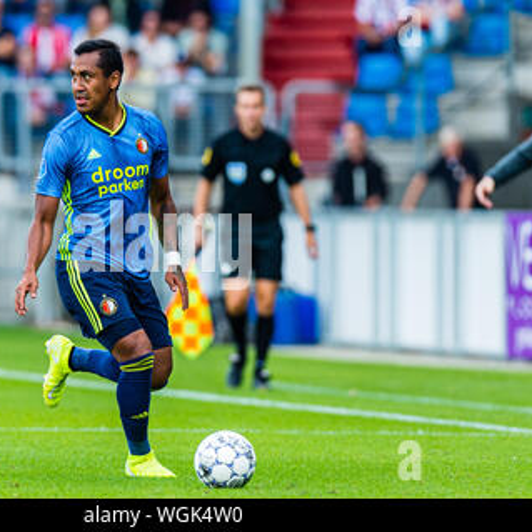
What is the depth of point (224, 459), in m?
8.445
